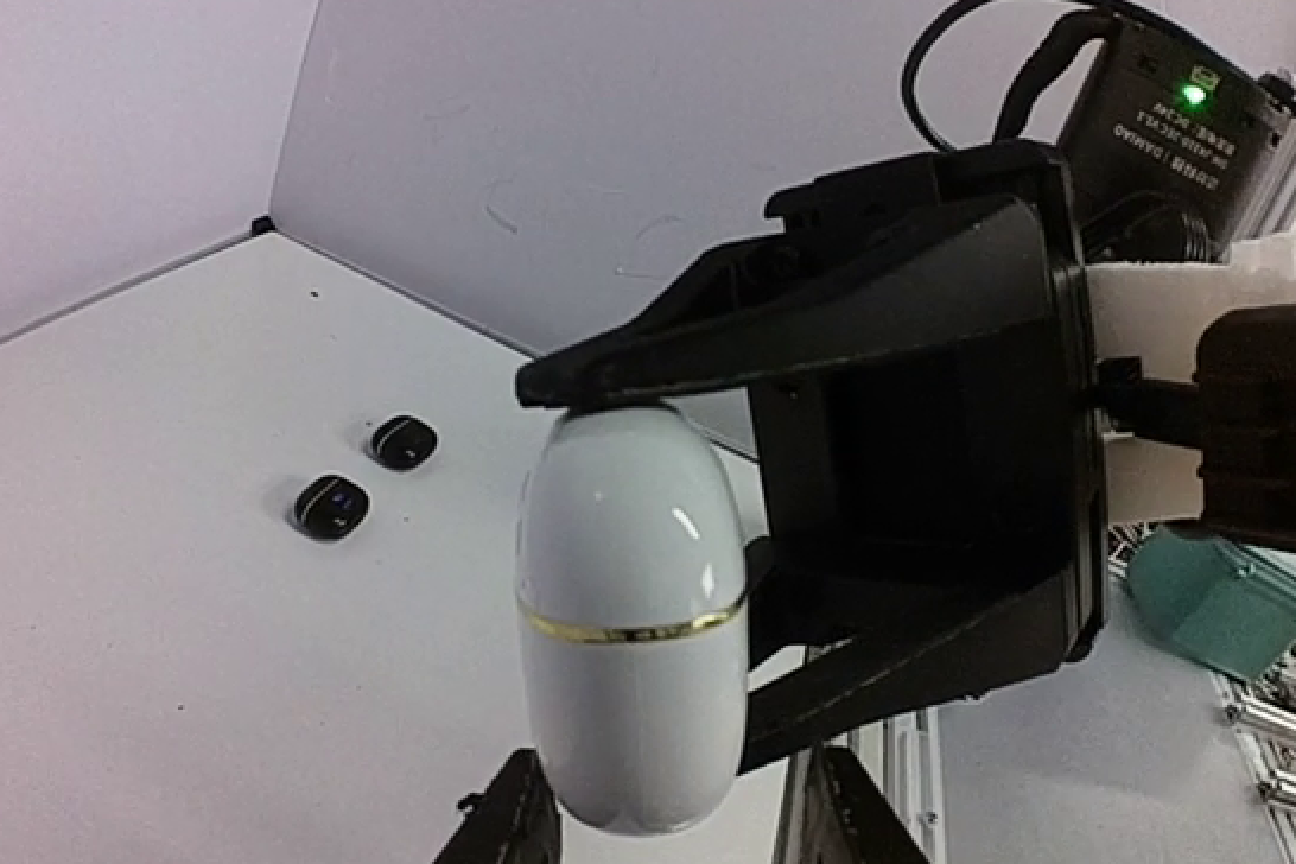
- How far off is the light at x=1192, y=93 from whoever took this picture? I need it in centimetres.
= 16.2
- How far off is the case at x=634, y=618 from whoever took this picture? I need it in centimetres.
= 7.0
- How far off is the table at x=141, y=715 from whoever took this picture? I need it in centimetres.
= 33.8
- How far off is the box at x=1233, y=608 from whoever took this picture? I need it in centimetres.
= 74.9
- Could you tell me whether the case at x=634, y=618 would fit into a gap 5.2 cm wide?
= Yes
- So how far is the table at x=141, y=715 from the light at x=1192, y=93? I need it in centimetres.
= 51.8
